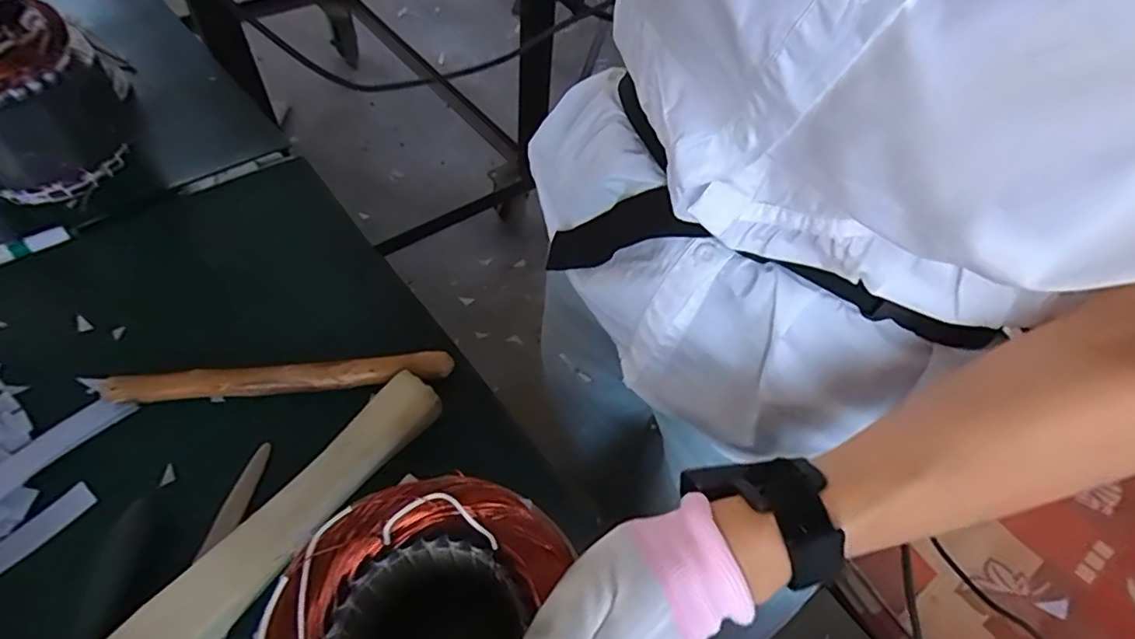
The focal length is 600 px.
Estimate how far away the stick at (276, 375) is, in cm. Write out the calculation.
Edges: (97, 393), (455, 364)
True span ≈ 27.2 cm
Apparent span = √((455 − 97)² + (393 − 364)²) = 359 px
Distance = focal length × true span ÷ apparent span = 600 × 27.2 ÷ 359 = 45.5 cm
